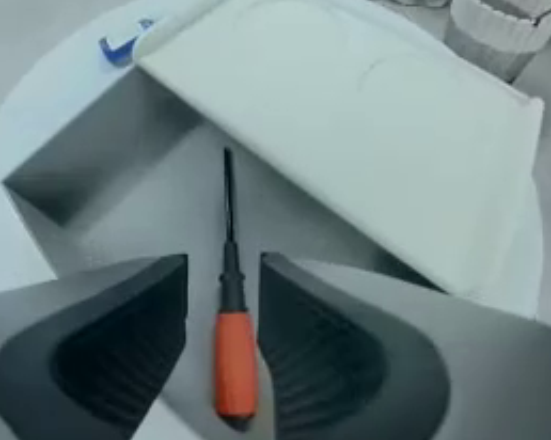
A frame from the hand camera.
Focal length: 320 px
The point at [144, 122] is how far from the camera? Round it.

9 inches

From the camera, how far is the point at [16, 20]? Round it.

44 inches

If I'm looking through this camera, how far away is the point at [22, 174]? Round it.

7 inches

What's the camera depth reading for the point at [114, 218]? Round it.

9 inches

